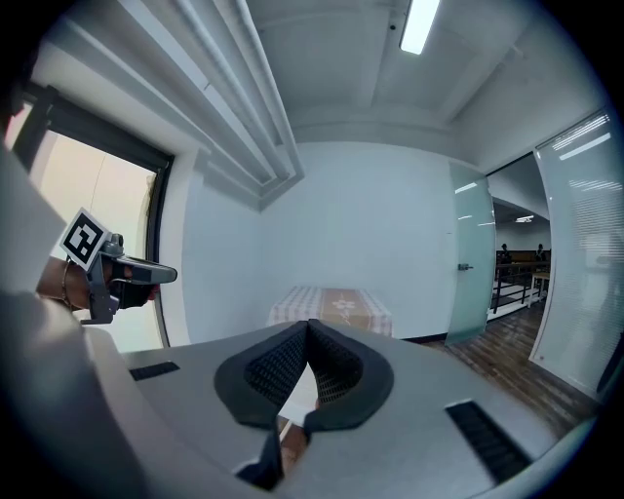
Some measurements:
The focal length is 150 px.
| distance camera to the table @ 331,305 (centimeters) | 101 |
| distance camera to the surface at 206,268 (centimeters) | 88 |
| distance camera to the surface at 370,273 (centimeters) | 148 |
| distance camera to the surface at 177,233 (centimeters) | 66 |
